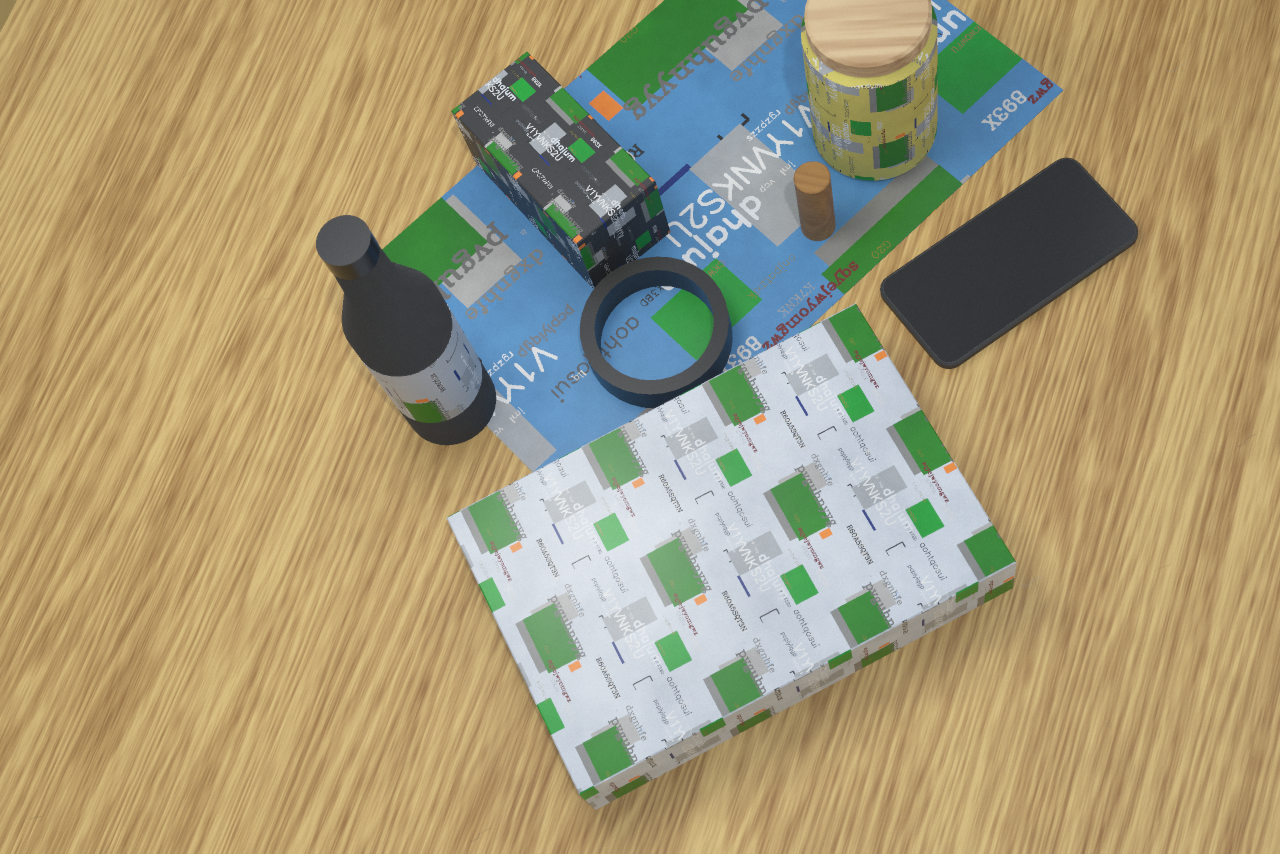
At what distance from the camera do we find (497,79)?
45.89 inches

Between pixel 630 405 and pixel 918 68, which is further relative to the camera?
pixel 630 405

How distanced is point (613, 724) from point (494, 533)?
0.137 metres

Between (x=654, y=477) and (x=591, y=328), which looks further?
(x=591, y=328)

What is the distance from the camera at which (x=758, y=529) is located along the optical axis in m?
1.048

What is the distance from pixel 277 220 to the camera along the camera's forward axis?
1236mm

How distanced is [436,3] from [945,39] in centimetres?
35.9

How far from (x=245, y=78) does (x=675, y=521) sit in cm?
48.3

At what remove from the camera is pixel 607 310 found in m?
1.165

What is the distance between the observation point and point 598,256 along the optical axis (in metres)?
1.144

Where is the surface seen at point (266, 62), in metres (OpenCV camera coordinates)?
(-0.266, -0.260, 1.285)

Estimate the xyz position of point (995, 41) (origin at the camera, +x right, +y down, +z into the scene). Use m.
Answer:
(0.237, -0.257, 1.201)

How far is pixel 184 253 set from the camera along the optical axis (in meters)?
1.238

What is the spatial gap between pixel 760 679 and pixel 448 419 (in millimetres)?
258

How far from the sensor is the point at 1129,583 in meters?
1.059

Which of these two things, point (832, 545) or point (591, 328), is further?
point (591, 328)

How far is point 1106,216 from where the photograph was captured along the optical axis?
1136 millimetres
